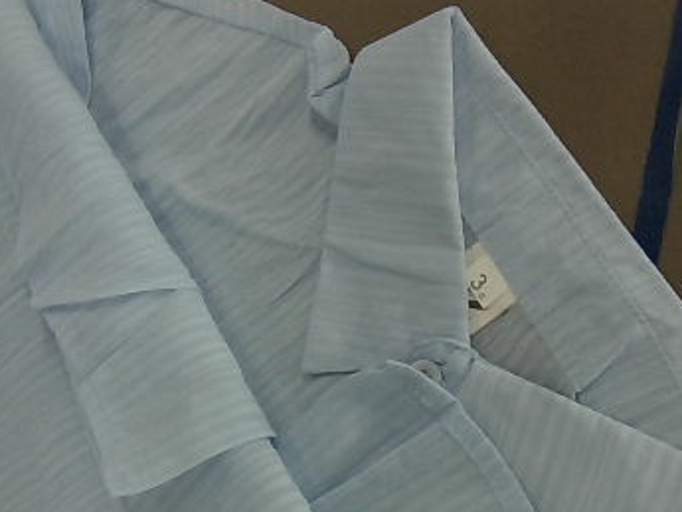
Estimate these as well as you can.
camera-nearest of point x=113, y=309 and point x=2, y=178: point x=113, y=309
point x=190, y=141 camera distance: 0.366 m
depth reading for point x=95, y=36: 0.398 m
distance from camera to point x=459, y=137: 0.319 m
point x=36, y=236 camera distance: 0.365 m
